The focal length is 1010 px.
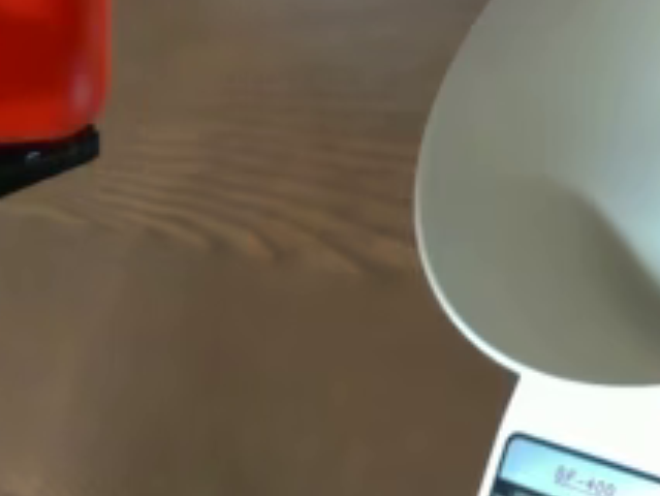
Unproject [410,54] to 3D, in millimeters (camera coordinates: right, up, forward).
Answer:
(38, 97, 528)

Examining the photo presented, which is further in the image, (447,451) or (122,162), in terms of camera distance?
(122,162)

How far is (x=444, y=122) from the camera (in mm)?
331

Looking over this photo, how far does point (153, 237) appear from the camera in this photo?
0.632 metres

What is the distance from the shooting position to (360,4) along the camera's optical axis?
58.0cm

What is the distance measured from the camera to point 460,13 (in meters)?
0.514

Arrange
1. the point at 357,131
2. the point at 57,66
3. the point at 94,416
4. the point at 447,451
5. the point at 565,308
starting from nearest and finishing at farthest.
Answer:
the point at 57,66
the point at 565,308
the point at 447,451
the point at 357,131
the point at 94,416

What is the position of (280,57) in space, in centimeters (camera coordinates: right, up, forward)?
(-3.2, 11.4, 61.6)

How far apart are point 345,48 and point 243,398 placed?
0.671ft

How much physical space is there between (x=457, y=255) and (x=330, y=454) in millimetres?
165

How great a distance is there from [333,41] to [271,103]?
0.052m

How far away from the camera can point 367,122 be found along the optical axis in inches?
20.82

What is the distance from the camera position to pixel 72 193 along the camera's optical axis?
74.9 cm

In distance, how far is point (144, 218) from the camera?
0.652m

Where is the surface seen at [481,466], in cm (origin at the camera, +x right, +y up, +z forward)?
(5.6, -8.3, 38.7)

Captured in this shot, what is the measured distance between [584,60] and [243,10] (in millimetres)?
368

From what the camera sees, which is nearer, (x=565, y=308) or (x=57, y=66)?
(x=57, y=66)

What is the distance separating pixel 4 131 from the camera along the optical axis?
19.7cm

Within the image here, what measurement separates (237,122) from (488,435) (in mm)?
296

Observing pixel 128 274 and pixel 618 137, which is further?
pixel 128 274

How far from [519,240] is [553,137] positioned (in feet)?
0.136

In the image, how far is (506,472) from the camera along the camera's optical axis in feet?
1.163

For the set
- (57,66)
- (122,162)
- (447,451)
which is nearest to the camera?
(57,66)
